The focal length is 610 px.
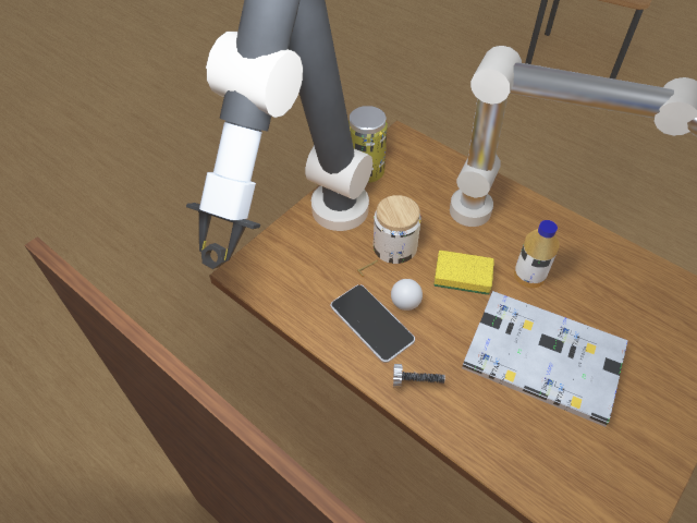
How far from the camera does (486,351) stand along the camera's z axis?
3.383ft

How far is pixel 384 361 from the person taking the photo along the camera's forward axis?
1.03 m

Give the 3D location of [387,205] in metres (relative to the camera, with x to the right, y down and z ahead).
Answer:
(0.071, -0.103, 1.113)

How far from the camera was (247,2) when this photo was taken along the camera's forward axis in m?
0.76

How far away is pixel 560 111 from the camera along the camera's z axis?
273.3cm

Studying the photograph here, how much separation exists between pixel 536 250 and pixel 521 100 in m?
1.93

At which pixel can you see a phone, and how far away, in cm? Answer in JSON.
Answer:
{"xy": [373, 323], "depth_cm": 107.6}

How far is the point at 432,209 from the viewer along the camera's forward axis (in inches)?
49.34

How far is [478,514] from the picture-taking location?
5.491 ft

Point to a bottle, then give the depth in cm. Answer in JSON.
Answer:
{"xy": [537, 255], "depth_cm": 105.8}

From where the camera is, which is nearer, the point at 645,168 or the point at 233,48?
the point at 233,48

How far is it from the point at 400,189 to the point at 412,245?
20.0 cm

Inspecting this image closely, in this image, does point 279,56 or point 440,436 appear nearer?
point 279,56

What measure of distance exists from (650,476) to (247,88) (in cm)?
81.6

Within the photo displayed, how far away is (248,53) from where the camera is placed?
2.579ft

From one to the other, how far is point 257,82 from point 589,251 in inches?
29.21

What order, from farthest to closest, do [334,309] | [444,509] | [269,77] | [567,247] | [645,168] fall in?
[645,168], [444,509], [567,247], [334,309], [269,77]

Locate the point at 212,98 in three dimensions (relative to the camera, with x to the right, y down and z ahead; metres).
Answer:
(-0.627, -0.753, 2.806)

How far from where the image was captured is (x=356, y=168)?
110.6cm

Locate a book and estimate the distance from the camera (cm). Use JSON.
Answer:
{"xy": [548, 357], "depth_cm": 102.3}

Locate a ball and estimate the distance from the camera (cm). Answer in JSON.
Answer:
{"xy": [406, 294], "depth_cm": 106.1}
